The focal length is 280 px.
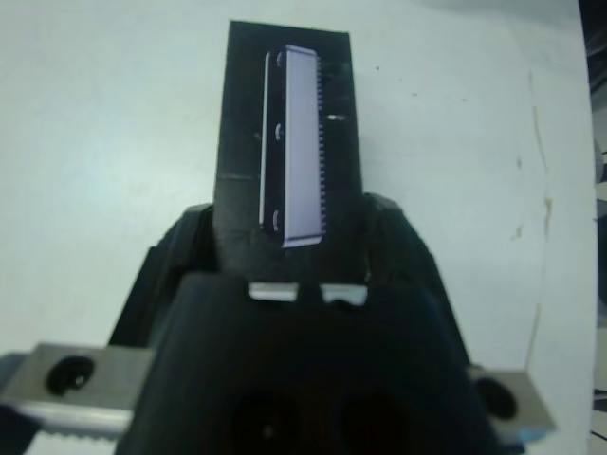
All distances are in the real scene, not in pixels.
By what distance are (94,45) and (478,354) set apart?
30.8 centimetres

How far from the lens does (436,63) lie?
0.646 ft

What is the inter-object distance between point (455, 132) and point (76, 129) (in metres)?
0.243

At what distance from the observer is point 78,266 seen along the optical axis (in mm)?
157

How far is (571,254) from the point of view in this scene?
0.590 feet

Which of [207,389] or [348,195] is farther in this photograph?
[348,195]

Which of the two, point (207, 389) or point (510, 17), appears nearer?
point (207, 389)

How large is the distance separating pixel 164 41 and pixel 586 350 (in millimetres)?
338

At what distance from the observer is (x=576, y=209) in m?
0.186

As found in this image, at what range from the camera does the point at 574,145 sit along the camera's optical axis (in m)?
0.194

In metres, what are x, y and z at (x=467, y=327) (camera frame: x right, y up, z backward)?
(0.108, -0.059, -0.167)

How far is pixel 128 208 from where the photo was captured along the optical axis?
0.164 m

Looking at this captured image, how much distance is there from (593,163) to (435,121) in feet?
0.400

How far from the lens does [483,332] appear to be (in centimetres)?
16.7

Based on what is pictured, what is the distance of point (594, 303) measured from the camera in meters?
0.175

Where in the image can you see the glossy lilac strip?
(301, 141)

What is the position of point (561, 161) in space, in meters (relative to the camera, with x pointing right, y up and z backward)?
(0.192, 0.047, -0.191)

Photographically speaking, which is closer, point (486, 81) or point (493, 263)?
point (493, 263)
